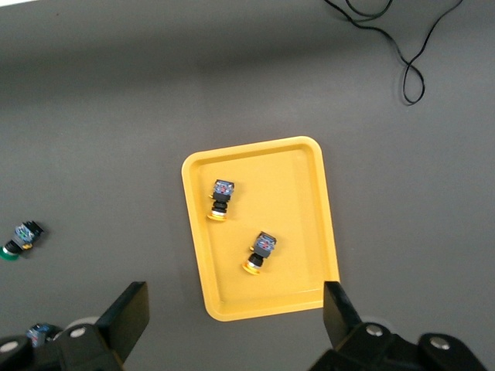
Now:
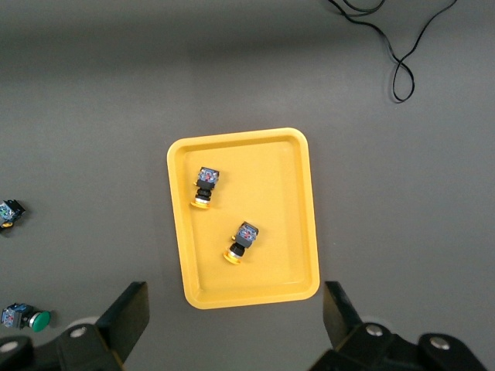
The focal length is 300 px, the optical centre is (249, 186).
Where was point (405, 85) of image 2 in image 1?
[415, 87]
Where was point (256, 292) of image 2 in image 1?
[277, 301]
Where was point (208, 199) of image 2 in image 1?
[224, 211]
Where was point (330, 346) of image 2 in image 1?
on the gripper
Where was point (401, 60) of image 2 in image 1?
[409, 62]
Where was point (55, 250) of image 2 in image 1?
[74, 268]
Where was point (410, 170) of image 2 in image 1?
[425, 171]
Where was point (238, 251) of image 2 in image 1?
[257, 261]
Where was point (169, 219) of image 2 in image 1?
[186, 233]
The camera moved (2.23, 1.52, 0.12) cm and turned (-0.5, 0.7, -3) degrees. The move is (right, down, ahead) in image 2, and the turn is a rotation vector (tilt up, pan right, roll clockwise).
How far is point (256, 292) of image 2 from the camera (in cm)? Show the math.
Match in image 1: (277, 301)
Lens distortion: small
Without the rotation = (277, 301) rotated by (0.5, -0.7, 3) degrees = (267, 299)
Disparity in x = 267 − 256 = 11 px
Pixels from centre = 267 − 249 = 18 px
Depth = (focal length × move right − pixels from centre × move ahead) / disparity = (300 × 2.23 − 18 × 0.12) / 11 = (669 − 2.16) / 11 = 666.84 / 11 = 60.6 cm
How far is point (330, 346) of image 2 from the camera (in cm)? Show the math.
Match in image 1: it moves with the camera, so can't triangulate
Depth by eye ≈ 62.3 cm
